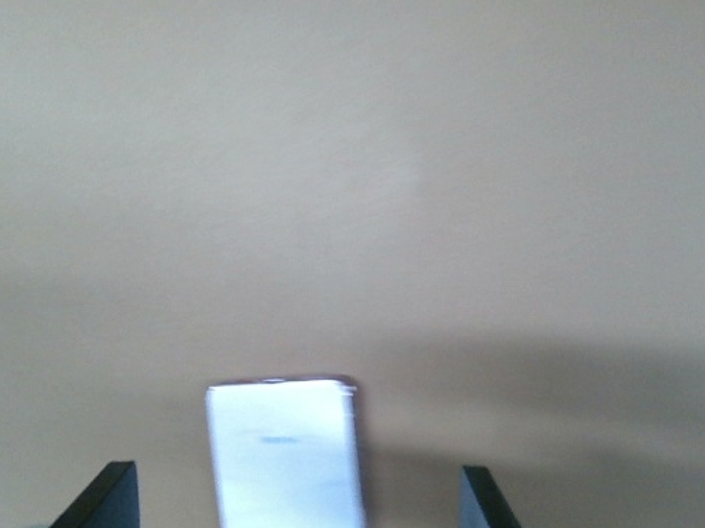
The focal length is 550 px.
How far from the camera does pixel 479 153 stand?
0.27 m

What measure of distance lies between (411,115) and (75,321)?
216 millimetres

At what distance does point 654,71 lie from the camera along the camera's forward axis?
25.1cm

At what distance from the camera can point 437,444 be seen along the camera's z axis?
0.886ft

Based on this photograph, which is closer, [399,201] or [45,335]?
[399,201]

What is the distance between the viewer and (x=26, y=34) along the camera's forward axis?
307 mm

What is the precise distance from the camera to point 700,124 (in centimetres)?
24.8

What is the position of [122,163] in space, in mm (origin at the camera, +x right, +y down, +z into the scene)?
(-126, -55, 298)

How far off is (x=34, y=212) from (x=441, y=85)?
235 millimetres

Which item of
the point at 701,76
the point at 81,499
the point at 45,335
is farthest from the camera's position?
the point at 45,335

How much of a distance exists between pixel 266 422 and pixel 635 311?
18.3cm

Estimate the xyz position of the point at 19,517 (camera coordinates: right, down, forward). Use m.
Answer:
(-0.198, 0.150, 0.312)

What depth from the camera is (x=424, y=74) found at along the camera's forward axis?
26.9 cm

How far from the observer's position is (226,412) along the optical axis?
271 millimetres

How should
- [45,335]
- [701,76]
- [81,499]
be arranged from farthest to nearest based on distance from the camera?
1. [45,335]
2. [701,76]
3. [81,499]

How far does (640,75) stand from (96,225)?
285mm

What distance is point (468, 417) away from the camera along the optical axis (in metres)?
0.27

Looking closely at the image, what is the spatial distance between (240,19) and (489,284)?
0.610ft

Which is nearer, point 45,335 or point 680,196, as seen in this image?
point 680,196

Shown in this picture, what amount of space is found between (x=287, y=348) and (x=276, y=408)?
0.107 ft

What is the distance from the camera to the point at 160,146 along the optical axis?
0.29 m

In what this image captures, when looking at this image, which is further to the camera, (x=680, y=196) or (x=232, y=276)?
(x=232, y=276)

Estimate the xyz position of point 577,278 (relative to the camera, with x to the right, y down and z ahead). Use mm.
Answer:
(105, 7, 258)
